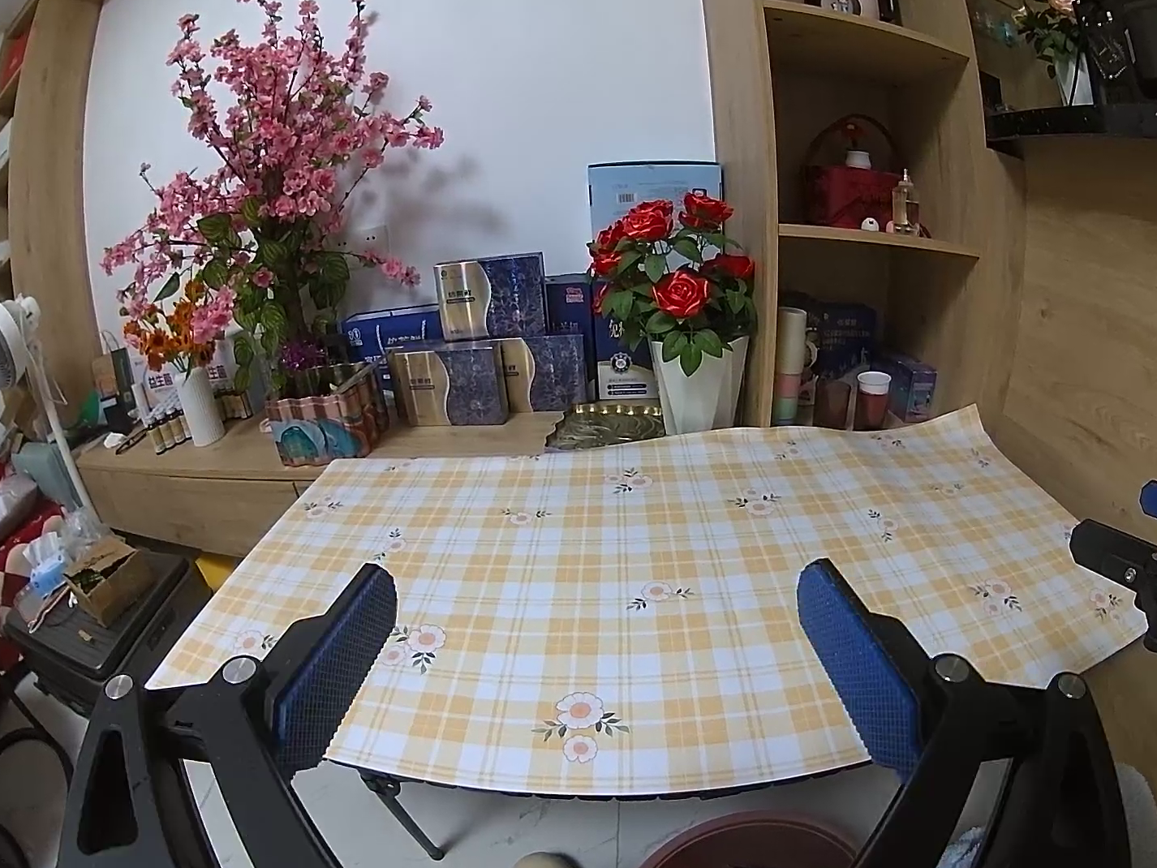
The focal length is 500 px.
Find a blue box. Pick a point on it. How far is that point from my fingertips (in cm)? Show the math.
Where the fingertips would meet: pixel (591, 552), depth ≈ 13.1 cm
Blue box: pixel (495, 294), depth ≈ 94.3 cm
Forward = object depth - fingertip depth = 94.3 - 13.1 = 81.2 cm
Right of the fingertips ≈ -19.0 cm
Down from the fingertips ≈ -28.5 cm
Distance = sqrt(forward^2 + right^2 + down^2) = sqrt(81.2^2 + (-19.0)^2 + (-28.5)^2) = 88.1 cm
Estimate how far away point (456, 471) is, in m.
0.774
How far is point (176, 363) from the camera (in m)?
0.921
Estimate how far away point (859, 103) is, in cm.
83.1
